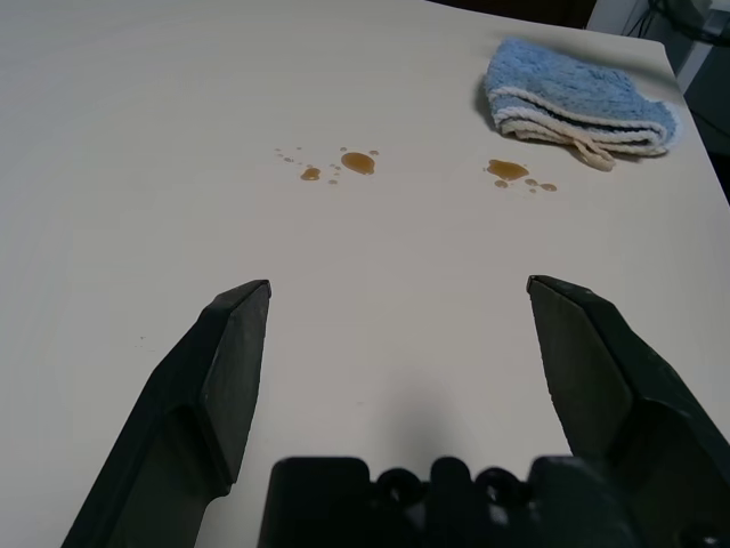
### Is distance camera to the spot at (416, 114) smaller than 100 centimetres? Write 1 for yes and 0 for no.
1

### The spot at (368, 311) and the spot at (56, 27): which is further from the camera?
The spot at (56, 27).

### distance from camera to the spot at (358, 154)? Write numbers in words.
Thirty-four centimetres.

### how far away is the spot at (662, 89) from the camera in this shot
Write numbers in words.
Fifty-one centimetres.

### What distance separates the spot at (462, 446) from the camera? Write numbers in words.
Eighteen centimetres.

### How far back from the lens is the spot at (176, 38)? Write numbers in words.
Forty-eight centimetres.

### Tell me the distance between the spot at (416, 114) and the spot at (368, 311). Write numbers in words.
Twenty-five centimetres.

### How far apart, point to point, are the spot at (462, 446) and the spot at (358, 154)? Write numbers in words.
Twenty-three centimetres.

